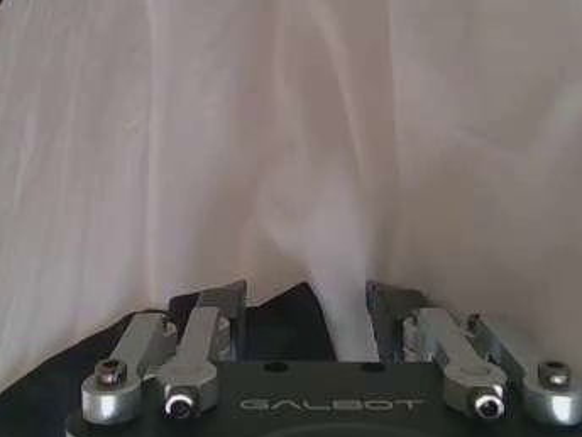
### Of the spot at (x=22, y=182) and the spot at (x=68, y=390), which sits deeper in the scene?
The spot at (x=22, y=182) is further away.

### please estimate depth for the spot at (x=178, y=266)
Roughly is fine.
The depth is 311 millimetres.

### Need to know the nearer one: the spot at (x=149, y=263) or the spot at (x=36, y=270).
the spot at (x=149, y=263)

